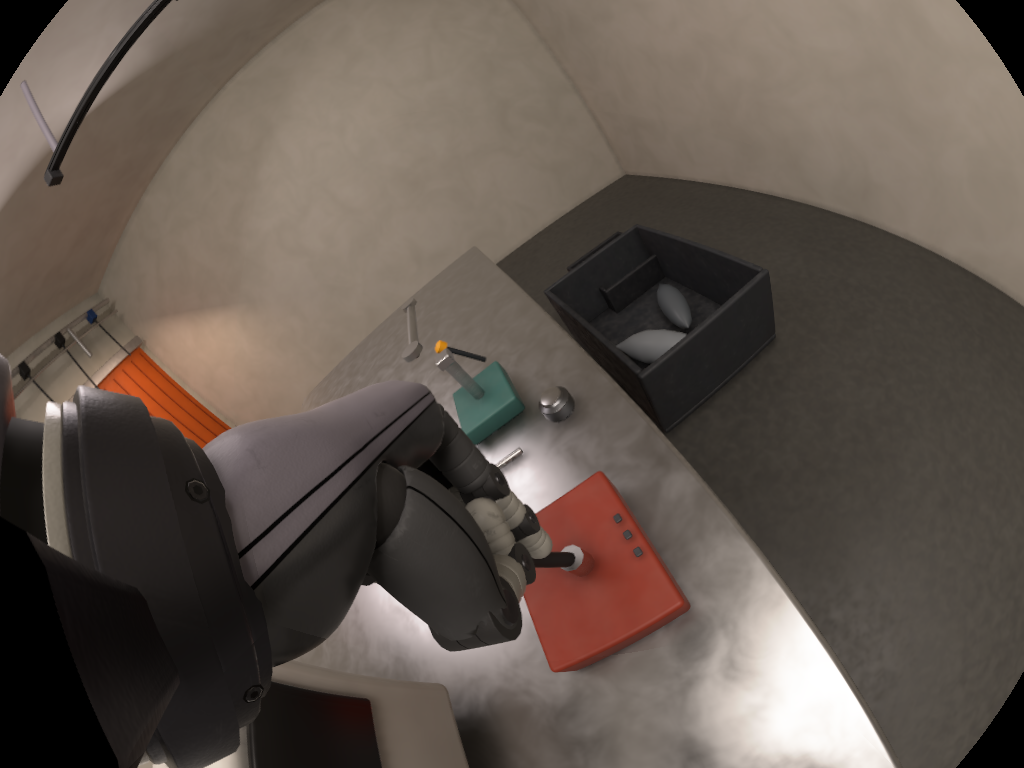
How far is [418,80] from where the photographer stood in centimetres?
243.2

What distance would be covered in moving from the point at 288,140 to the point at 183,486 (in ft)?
12.91

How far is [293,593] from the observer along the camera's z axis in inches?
1.57

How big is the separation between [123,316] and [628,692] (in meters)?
5.53

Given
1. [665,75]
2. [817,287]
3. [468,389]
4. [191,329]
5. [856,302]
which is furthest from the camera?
[191,329]

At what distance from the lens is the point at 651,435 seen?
1.490 ft

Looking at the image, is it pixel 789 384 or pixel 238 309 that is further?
pixel 238 309

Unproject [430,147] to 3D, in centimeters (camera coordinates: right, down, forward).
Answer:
(-79.5, -230.8, 285.8)

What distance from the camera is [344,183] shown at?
279.8 cm

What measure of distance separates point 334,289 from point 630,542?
3793 mm

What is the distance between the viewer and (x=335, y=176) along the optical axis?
2.73 meters

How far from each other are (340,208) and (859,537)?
4.22 m

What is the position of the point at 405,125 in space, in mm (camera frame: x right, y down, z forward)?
(-1024, -2486, 2664)

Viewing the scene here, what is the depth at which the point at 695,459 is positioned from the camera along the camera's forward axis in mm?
1211

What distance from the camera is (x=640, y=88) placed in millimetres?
2121

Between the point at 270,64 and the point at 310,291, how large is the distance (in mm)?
2558

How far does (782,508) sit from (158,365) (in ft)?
18.69

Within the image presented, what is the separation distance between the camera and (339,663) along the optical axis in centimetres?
46.2

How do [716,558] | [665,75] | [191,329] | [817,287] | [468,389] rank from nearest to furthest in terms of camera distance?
[716,558] < [468,389] < [817,287] < [665,75] < [191,329]

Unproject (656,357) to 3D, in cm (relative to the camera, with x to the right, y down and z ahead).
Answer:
(64.2, -11.8, 148.0)

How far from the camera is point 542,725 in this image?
0.27m

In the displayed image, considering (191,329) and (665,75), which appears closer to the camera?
(665,75)

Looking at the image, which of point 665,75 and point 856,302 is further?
point 665,75
